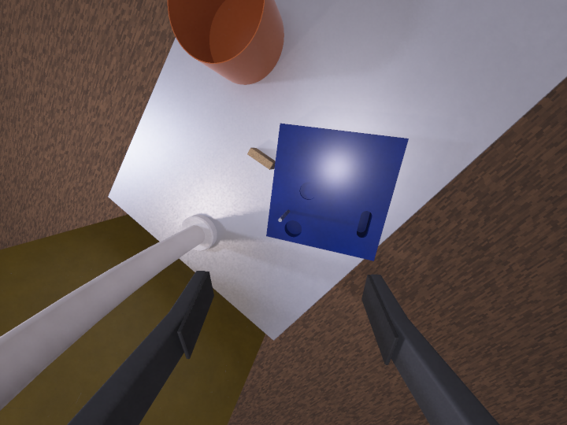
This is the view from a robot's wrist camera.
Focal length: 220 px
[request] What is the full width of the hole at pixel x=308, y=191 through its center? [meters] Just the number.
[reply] 0.03
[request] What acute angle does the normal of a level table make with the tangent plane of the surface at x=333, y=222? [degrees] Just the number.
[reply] 90
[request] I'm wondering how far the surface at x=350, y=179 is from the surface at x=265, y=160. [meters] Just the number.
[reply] 0.16
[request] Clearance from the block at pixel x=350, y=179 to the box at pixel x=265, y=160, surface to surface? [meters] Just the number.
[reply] 0.01
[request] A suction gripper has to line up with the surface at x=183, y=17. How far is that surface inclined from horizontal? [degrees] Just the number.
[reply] 89
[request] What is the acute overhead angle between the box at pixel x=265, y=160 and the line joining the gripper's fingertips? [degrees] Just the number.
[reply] 32
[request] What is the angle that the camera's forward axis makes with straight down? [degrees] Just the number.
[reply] 20
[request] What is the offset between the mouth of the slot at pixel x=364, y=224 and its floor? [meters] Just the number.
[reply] 0.03
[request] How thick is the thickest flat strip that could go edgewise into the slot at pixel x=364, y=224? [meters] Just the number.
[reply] 0.02
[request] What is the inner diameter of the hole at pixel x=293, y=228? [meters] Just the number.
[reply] 0.03
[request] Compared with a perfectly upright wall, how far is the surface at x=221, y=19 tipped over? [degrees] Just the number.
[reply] 90
